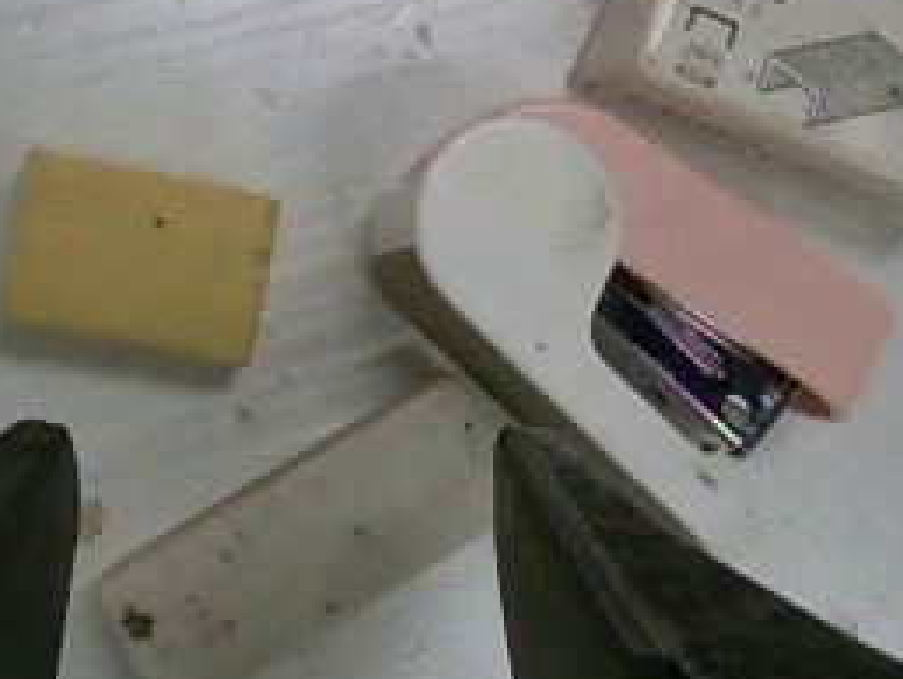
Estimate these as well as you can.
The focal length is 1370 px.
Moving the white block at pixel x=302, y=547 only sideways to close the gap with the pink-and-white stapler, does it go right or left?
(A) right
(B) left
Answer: (A) right
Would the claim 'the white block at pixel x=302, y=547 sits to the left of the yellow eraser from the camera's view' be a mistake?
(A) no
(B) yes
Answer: (B) yes
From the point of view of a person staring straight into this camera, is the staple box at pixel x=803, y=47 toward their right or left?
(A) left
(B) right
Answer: (A) left
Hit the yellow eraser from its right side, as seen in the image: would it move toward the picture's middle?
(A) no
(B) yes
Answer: (A) no
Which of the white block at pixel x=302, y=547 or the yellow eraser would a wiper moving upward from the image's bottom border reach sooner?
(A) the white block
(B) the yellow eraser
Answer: (A) the white block
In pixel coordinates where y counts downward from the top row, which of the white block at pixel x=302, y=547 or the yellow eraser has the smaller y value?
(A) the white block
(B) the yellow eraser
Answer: (B) the yellow eraser
